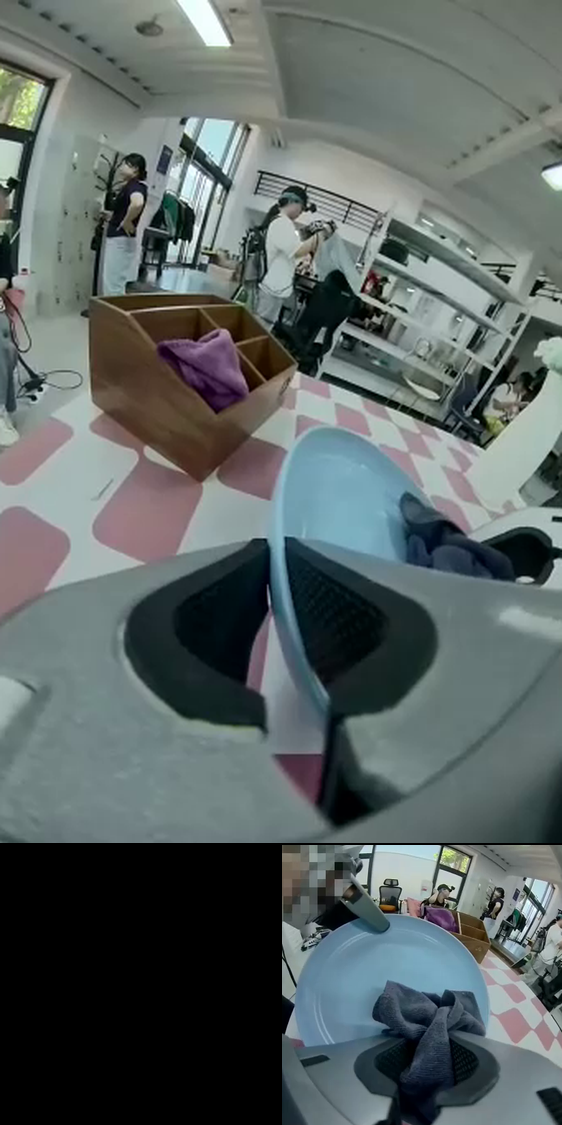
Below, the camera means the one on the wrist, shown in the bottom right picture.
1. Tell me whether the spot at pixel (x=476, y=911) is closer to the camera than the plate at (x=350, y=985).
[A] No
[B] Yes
A
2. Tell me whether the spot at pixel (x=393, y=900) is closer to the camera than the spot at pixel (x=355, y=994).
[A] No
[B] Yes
A
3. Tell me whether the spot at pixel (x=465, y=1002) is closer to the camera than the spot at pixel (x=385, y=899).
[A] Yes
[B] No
A
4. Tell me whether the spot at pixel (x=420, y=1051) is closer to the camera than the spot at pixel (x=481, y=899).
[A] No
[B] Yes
B
